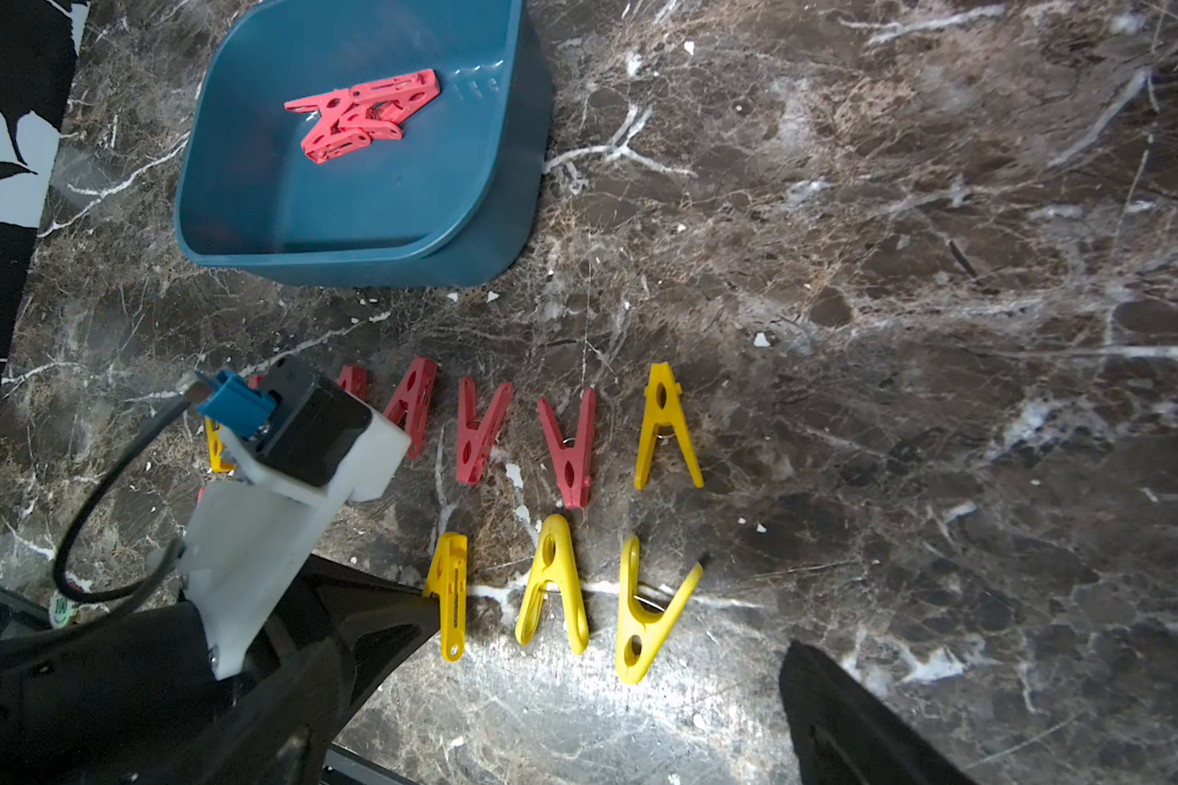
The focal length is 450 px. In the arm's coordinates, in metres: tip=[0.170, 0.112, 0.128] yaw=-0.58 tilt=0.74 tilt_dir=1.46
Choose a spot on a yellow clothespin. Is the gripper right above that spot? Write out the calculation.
Yellow clothespin: pixel (552, 564)
Where the gripper would land: (660, 573)
Error right in the image ≈ -0.049 m
Error up in the image ≈ 0.002 m
Image right, in the arm's axes = (cos(yaw), sin(yaw)) = (cos(-0.58), sin(-0.58)) = (0.836, -0.548)
Image up, in the arm's axes = (-sin(yaw), cos(yaw)) = (0.548, 0.836)
Move = error right × image right + error up × image up = -0.049 × (0.836, -0.548) + 0.002 × (0.548, 0.836) = (-0.040, 0.029) m
New position = tip + move = (0.170, 0.112) + (-0.040, 0.029) = (0.130, 0.141) m
Length of the move = √((-0.040)² + 0.029²) = 0.049 m
Lined up (within 0.02 m)? 0.049 ≥ 0.02, so no
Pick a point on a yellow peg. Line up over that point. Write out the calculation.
Yellow peg: pixel (446, 577)
Where the gripper would land: (660, 573)
Error right in the image ≈ -0.107 m
Error up in the image ≈ -0.007 m
Image right, in the arm's axes = (cos(yaw), sin(yaw)) = (cos(-0.58), sin(-0.58)) = (0.836, -0.548)
Image up, in the arm's axes = (-sin(yaw), cos(yaw)) = (0.548, 0.836)
Move = error right × image right + error up × image up = -0.107 × (0.836, -0.548) + (-0.007) × (0.548, 0.836) = (-0.093, 0.053) m
New position = tip + move = (0.170, 0.112) + (-0.093, 0.053) = (0.077, 0.165) m
Length of the move = √((-0.093)² + 0.053²) = 0.107 m
Lined up already (within 0.02 m)? 0.107 ≥ 0.02, so no
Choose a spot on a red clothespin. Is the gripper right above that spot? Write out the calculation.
Red clothespin: pixel (570, 459)
Where the gripper would land: (660, 573)
Error right in the image ≈ -0.040 m
Error up in the image ≈ 0.049 m
Image right, in the arm's axes = (cos(yaw), sin(yaw)) = (cos(-0.58), sin(-0.58)) = (0.836, -0.548)
Image up, in the arm's axes = (-sin(yaw), cos(yaw)) = (0.548, 0.836)
Move = error right × image right + error up × image up = -0.040 × (0.836, -0.548) + 0.049 × (0.548, 0.836) = (-0.007, 0.063) m
New position = tip + move = (0.170, 0.112) + (-0.007, 0.063) = (0.163, 0.175) m
Length of the move = √((-0.007)² + 0.063²) = 0.063 m
Lined up (within 0.02 m)? 0.063 ≥ 0.02, so no
